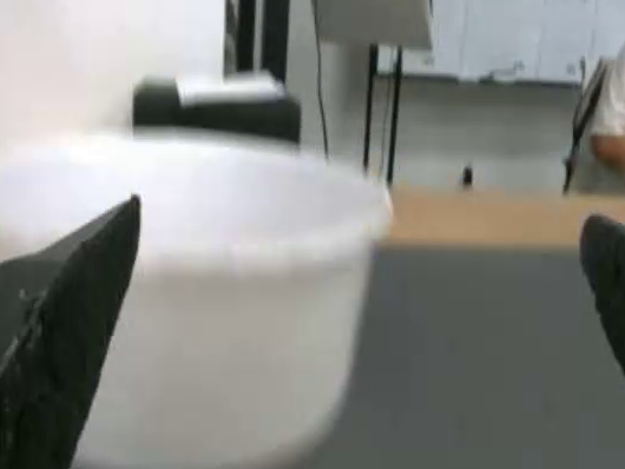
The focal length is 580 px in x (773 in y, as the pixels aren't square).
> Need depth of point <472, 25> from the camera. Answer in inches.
Approximately 111.8 in.
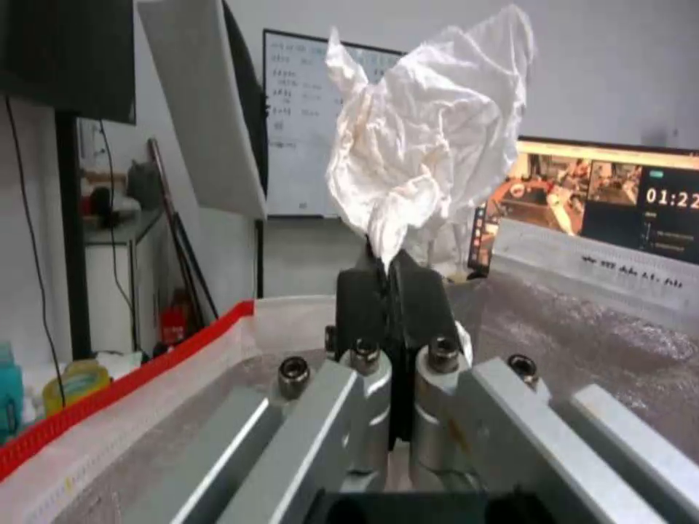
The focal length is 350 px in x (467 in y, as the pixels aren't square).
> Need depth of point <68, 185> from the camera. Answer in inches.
Approximately 41.1 in.
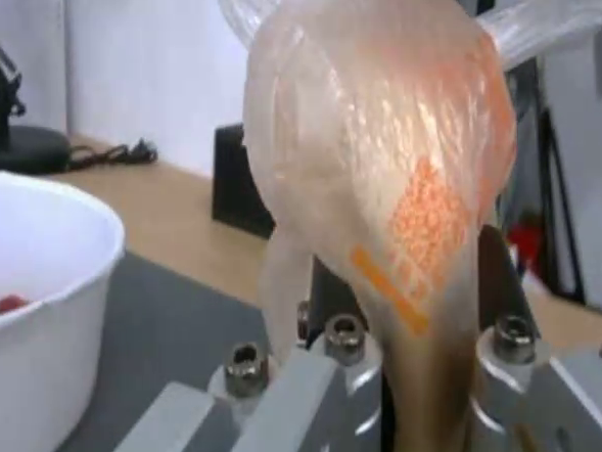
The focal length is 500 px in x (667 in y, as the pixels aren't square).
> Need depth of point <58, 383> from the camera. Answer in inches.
Approximately 12.2 in.
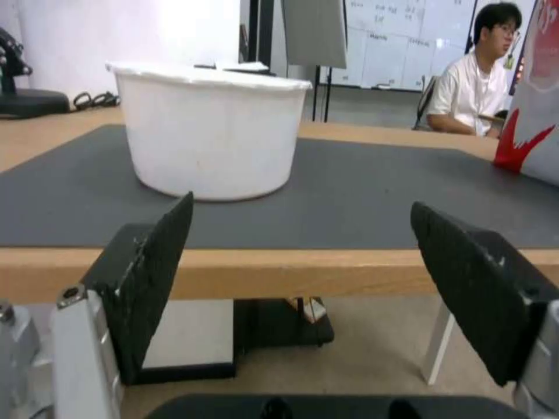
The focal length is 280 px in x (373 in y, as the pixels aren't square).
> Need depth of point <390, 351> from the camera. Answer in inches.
Approximately 49.6 in.
